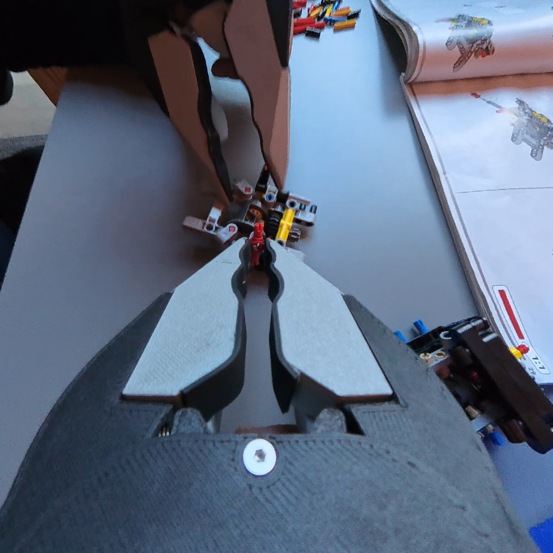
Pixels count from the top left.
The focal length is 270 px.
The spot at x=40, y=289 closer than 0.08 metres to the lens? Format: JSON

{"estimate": false}

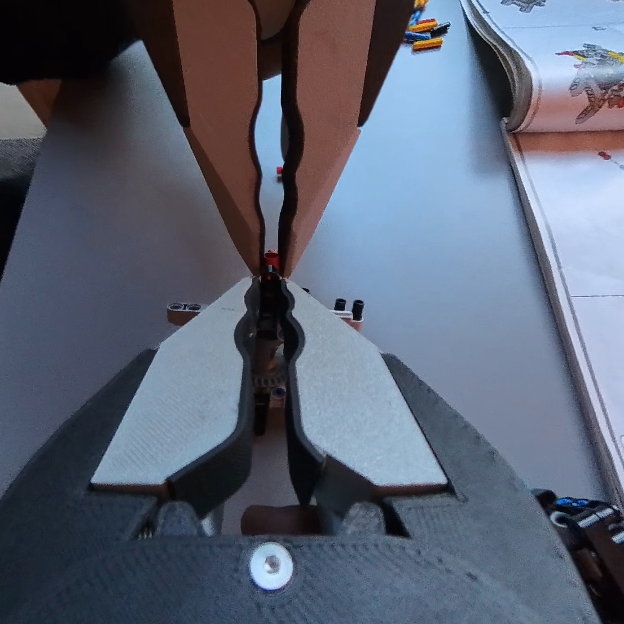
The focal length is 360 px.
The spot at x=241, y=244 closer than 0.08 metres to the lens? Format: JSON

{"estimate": false}

